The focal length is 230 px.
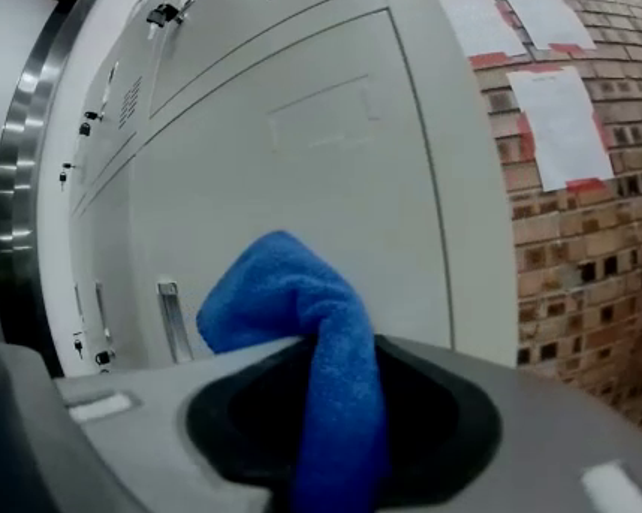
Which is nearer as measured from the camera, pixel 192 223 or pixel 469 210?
pixel 469 210

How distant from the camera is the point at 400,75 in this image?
8.8 centimetres

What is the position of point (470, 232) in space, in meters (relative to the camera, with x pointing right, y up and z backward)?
(0.066, 0.009, -0.087)

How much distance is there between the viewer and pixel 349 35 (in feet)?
0.313

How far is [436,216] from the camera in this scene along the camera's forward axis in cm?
9.3

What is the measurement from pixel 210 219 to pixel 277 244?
0.075 meters

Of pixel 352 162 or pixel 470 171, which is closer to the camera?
pixel 470 171

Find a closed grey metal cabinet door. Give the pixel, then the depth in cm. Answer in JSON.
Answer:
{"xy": [315, 159], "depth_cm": 11.7}

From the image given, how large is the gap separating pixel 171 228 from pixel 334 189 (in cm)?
16.2

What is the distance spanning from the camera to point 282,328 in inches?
4.54

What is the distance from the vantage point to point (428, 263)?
99mm

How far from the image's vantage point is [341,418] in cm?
7.9

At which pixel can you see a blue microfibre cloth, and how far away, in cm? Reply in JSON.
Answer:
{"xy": [321, 367], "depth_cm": 9.2}

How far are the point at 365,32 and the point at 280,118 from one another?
74 mm

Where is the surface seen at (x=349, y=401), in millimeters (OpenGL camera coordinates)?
(10, -57, -82)

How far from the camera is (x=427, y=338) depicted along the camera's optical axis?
4.10 inches

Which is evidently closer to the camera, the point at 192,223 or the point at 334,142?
the point at 334,142

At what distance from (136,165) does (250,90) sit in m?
0.192

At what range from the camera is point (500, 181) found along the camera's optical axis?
77mm
